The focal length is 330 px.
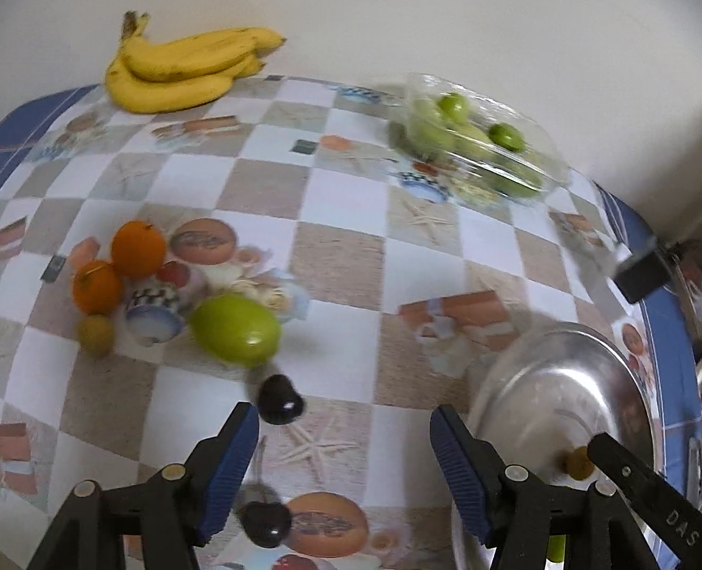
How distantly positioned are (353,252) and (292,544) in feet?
0.638

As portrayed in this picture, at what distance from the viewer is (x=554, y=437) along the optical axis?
19.6cm

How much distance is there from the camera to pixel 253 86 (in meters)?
0.341

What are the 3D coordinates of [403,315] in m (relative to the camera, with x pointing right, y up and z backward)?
(0.035, -0.020, -0.218)

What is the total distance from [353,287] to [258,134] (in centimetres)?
18.6

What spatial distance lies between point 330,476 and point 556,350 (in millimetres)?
186

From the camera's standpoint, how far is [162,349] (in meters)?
0.175

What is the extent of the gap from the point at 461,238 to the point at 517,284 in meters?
0.063

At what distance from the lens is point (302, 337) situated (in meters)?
0.198

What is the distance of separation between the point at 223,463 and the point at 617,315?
36.5 centimetres

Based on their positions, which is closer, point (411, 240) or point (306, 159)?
point (411, 240)

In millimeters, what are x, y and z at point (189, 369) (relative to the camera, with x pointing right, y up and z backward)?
(-96, -49, -173)

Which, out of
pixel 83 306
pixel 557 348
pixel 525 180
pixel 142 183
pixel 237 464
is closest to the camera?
pixel 237 464

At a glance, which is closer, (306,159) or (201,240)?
(201,240)

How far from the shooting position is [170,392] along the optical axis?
0.164 m

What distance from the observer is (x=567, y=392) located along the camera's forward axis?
0.215 metres

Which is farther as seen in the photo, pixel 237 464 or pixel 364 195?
pixel 364 195

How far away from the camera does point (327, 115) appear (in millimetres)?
326

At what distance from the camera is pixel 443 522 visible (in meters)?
0.154

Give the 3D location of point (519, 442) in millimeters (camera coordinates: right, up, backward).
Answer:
(120, -107, -188)

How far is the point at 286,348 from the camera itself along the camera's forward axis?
19.3cm

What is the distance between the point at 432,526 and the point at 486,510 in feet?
0.422

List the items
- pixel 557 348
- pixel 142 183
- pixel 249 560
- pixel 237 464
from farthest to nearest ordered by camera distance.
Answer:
1. pixel 142 183
2. pixel 557 348
3. pixel 249 560
4. pixel 237 464
